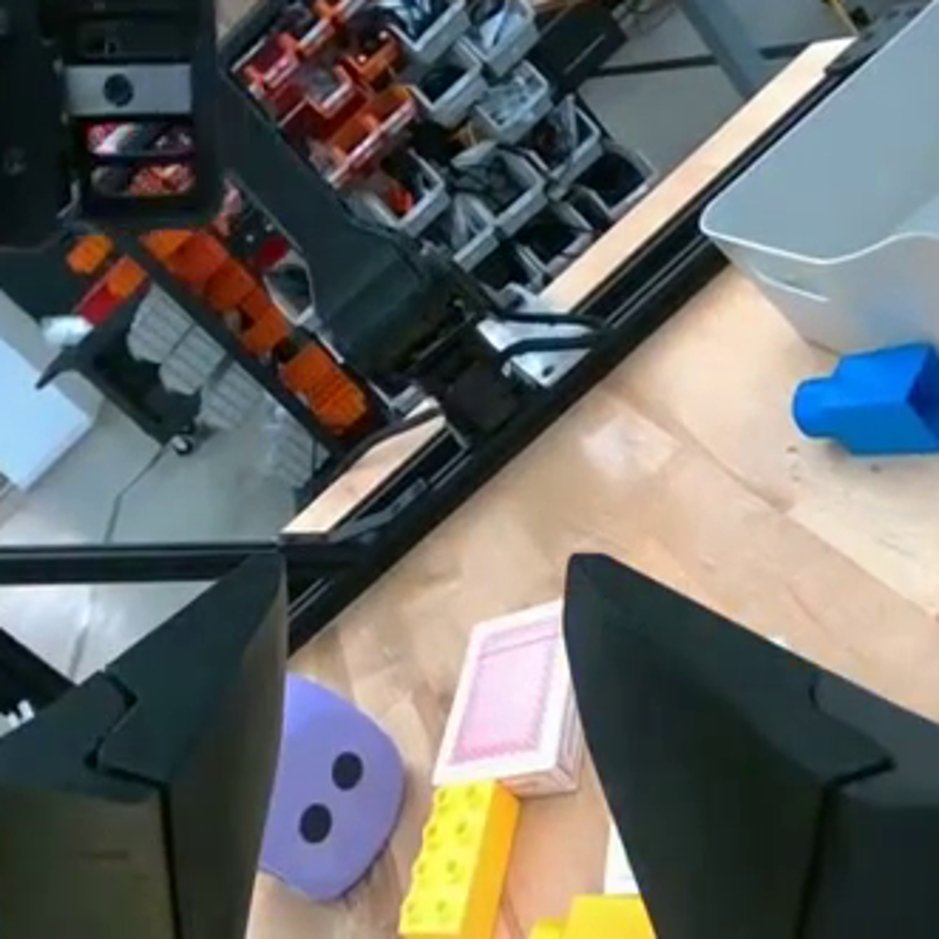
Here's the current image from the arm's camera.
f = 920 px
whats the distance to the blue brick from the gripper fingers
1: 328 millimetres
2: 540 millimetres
1
